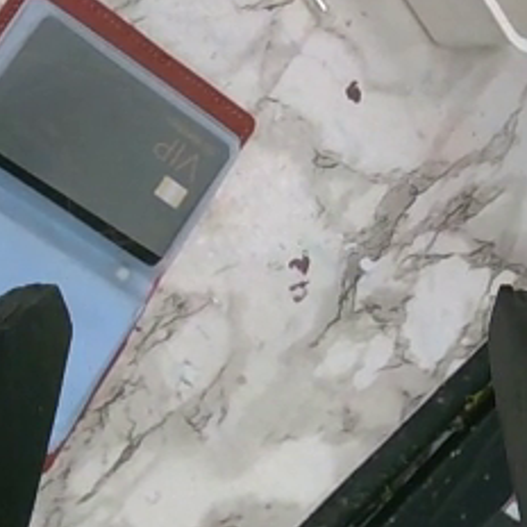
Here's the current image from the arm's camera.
| breadth of the black VIP card (mm) | 57 |
| the black VIP card distance to camera (mm) | 317 |
| the black VIP card estimated length (mm) | 85 |
